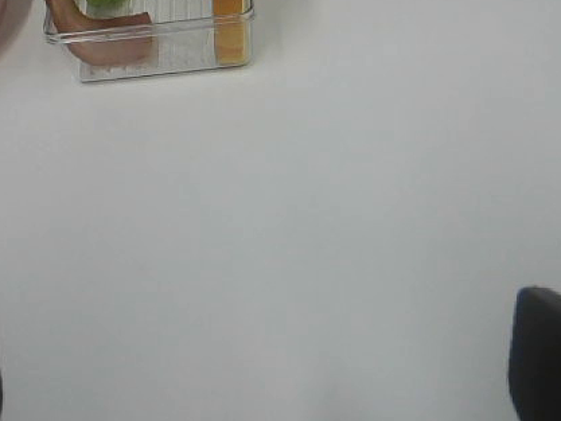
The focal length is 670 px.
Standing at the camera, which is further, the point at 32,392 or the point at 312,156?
the point at 312,156

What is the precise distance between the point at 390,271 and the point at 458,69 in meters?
0.149

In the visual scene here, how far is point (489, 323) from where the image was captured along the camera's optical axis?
0.341 metres

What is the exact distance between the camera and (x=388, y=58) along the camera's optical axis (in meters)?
0.435

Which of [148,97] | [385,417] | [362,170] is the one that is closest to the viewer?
[385,417]

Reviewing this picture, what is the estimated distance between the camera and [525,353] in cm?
11.8

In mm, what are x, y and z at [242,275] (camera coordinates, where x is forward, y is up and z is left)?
(361, -34, 20)

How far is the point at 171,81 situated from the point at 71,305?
16.2cm

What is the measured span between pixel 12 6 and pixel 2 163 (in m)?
0.145

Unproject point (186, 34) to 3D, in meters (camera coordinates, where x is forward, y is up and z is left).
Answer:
(0.412, 0.110, 0.059)

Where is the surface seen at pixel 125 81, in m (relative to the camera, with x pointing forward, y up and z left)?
(0.438, 0.086, 0.103)

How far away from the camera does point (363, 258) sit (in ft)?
1.189

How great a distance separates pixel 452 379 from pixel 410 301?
1.64 inches

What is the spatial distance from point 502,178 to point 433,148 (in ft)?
0.133

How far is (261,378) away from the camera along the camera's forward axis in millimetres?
332

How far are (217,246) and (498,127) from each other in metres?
0.180

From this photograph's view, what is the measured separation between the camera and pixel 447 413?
32.1cm

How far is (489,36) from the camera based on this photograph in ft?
1.445

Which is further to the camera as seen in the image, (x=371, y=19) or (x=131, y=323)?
(x=371, y=19)

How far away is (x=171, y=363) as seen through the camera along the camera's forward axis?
338 mm

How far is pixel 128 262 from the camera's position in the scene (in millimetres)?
368

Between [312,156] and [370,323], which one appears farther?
[312,156]

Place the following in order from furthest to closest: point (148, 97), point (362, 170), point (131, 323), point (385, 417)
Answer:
1. point (148, 97)
2. point (362, 170)
3. point (131, 323)
4. point (385, 417)
